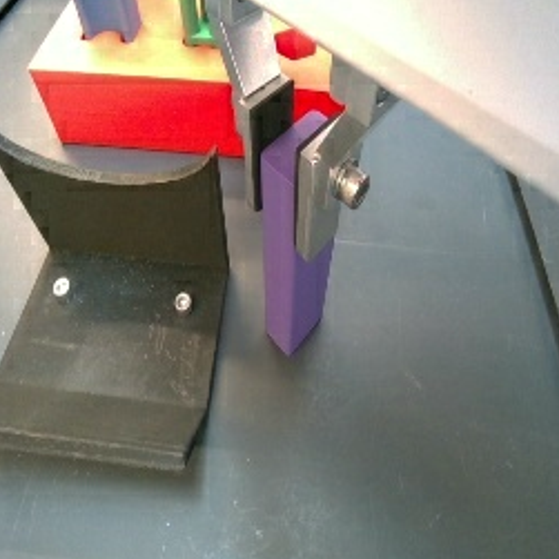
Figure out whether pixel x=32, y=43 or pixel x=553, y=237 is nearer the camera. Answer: Pixel x=553, y=237
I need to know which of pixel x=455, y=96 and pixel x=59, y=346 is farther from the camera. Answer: Pixel x=59, y=346
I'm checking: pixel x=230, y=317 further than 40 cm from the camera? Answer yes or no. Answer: No
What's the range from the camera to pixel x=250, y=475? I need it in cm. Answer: 17.6 cm
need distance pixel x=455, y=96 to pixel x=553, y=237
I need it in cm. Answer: 22.6 cm
